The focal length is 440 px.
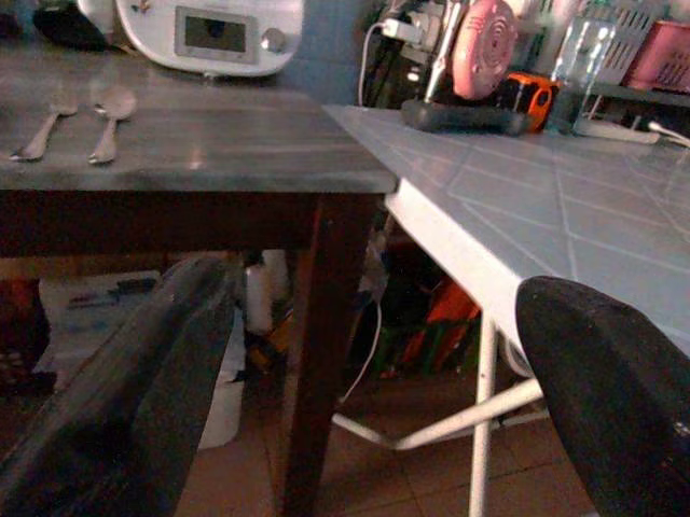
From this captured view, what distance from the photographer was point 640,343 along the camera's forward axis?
71 millimetres

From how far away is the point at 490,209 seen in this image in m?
0.39

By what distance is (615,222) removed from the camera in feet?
1.33

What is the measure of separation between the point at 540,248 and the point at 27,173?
0.39 meters

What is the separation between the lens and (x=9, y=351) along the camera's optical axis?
0.92 meters

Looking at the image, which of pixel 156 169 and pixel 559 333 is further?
pixel 156 169

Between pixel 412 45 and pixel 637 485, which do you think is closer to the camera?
pixel 637 485

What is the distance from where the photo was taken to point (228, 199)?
386 millimetres

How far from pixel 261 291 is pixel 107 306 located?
30.2 cm

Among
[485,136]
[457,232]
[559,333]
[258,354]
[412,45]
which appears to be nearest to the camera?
[559,333]

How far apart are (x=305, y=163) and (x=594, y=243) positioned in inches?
10.30

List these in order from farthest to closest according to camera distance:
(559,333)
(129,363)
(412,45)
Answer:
(412,45)
(559,333)
(129,363)

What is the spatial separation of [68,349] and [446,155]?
709 millimetres

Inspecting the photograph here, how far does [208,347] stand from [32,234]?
0.36 m

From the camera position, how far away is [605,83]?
2.855 feet

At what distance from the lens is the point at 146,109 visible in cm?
49.3

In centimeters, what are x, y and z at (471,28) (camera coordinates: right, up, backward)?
(18.2, 34.5, -65.3)

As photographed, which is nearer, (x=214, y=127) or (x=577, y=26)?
(x=214, y=127)

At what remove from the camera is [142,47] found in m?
0.64

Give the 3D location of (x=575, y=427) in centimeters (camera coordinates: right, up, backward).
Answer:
(4.1, -3.0, -7.9)

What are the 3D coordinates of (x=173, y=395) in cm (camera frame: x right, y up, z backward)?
(-2.7, -2.1, -6.7)

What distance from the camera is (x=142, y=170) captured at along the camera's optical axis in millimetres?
351

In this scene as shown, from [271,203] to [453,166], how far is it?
8.44 inches
